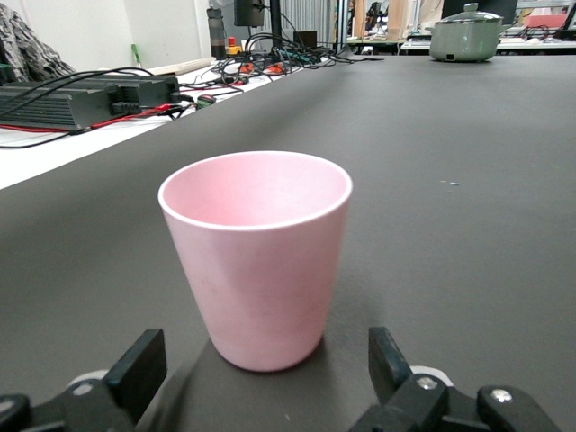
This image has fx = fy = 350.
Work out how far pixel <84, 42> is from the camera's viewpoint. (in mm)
approximately 2288 millimeters

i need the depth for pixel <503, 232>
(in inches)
approximately 10.0 inches

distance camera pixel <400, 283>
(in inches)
approximately 8.2 inches

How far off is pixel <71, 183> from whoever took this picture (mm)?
approximately 363 millimeters

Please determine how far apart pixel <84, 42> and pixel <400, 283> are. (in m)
approximately 2.801 meters

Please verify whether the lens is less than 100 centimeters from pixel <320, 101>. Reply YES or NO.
YES

